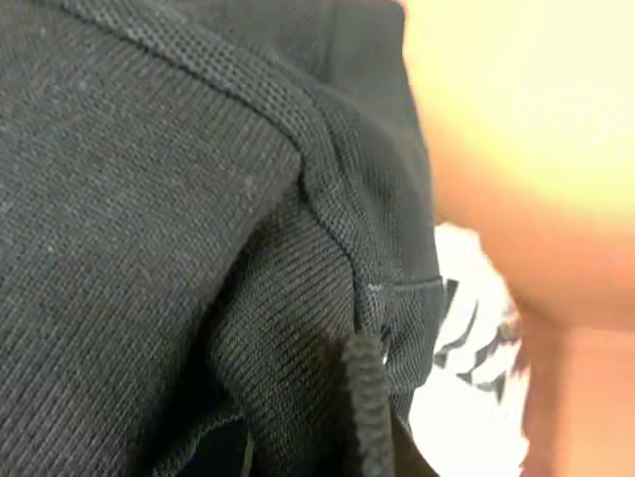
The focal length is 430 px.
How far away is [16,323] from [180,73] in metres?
0.053

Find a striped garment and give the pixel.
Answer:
[472, 339]

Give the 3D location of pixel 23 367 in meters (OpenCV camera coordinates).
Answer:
(-0.046, 0.020, 0.066)

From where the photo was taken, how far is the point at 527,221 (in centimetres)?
43.1

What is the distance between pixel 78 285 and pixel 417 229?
0.074 m

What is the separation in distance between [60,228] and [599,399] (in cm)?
73.4

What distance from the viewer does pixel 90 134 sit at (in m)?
0.078

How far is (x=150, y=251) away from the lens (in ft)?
0.253

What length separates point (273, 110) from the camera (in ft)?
0.280

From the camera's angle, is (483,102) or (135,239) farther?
(483,102)

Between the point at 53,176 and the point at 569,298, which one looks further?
the point at 569,298

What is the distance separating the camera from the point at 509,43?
10.08 inches

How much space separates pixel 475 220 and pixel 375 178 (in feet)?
1.313

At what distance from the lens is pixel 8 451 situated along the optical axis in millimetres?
64

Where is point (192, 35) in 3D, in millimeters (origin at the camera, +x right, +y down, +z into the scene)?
(-24, -40, 83)

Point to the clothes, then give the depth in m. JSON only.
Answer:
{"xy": [94, 239], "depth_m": 0.074}

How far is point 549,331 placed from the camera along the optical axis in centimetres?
67.5

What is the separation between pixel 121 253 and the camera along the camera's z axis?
75 millimetres

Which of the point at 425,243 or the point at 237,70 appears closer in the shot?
the point at 237,70
